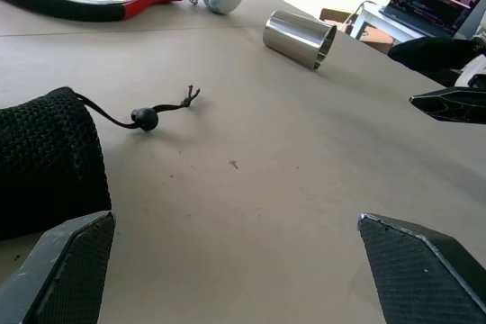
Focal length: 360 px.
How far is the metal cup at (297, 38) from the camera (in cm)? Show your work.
Physical span ≈ 8.4 cm
Opposite edges: (265, 26), (328, 50)
Span in the image = sqrt((328 - 265)^2 + (50 - 26)^2) = 67 px
Depth = focal length * physical span / span in the image = 360 * 8.4 / 67 = 45.1 cm
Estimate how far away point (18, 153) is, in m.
0.146
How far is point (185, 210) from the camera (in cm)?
19.1
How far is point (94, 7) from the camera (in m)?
0.345
